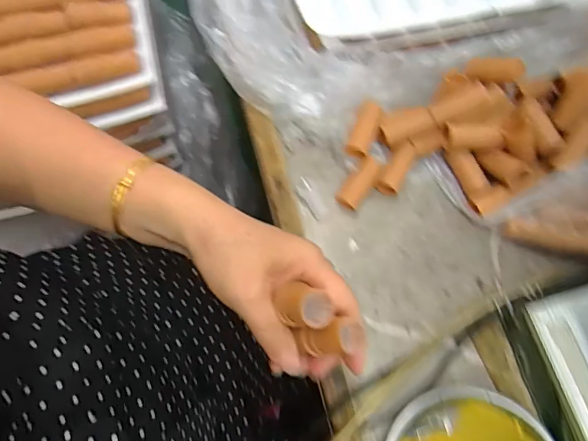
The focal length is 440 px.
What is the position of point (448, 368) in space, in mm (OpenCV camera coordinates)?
(118, 113, 340)

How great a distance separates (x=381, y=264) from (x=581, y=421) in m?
0.17

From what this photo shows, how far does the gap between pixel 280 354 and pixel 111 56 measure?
31.9 cm

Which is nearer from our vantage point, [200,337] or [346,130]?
[346,130]

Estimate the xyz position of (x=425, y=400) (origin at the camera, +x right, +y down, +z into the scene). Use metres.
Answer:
(0.098, 0.135, 0.331)

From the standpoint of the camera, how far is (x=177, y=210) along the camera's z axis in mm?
274

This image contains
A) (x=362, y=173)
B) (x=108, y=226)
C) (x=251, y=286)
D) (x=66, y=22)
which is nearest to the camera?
(x=251, y=286)

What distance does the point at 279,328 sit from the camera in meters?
0.26

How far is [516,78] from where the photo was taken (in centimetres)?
38.3

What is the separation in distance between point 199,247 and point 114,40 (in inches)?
10.38

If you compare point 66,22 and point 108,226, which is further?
point 66,22

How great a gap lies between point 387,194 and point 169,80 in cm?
43.2

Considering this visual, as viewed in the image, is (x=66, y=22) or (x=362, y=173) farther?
(x=66, y=22)

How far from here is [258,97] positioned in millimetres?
380

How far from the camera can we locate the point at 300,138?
0.41m

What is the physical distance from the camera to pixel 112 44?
1.360 feet

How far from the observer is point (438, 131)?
0.38 meters

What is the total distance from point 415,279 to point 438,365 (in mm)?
72

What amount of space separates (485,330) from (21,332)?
32.8cm

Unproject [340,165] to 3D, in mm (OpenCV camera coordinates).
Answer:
(43, -50, 407)

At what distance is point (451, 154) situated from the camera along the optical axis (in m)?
0.38

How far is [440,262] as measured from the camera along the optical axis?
381 mm

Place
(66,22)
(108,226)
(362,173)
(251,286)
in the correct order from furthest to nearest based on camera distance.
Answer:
(66,22)
(362,173)
(108,226)
(251,286)
